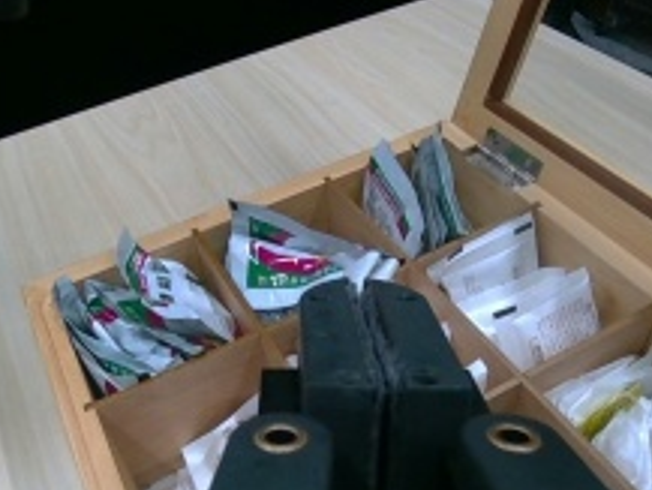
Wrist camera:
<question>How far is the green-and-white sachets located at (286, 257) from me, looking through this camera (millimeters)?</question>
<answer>around 290 mm</answer>
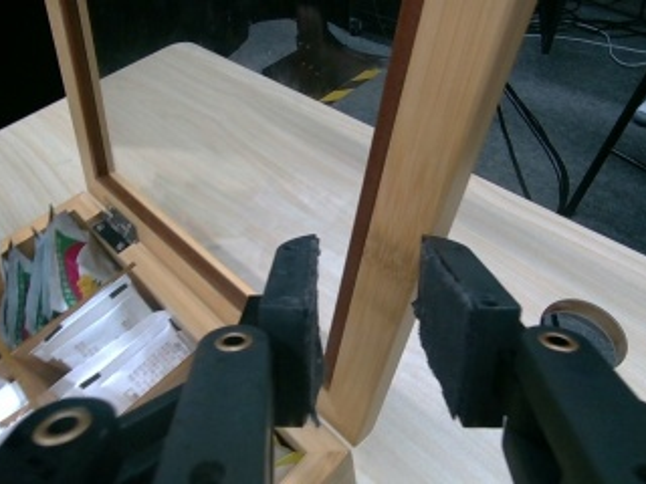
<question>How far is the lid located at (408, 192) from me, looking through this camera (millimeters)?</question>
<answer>around 105 mm</answer>
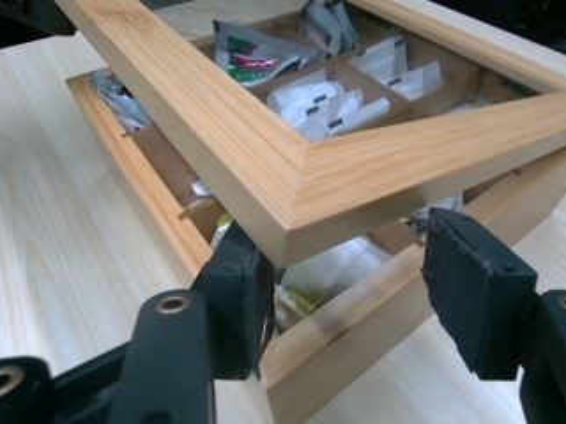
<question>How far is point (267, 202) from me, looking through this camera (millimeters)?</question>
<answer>around 72 mm</answer>
